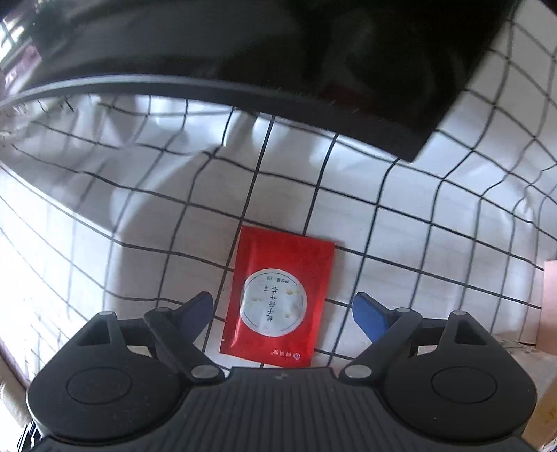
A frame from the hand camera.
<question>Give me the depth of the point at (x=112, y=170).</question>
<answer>6.9 in</answer>
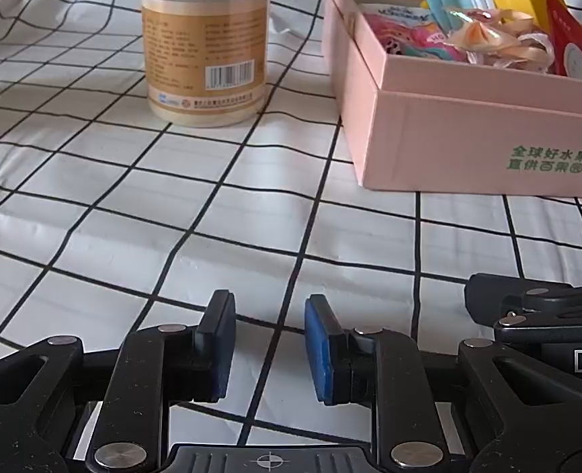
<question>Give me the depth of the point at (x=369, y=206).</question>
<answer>9.2 in</answer>
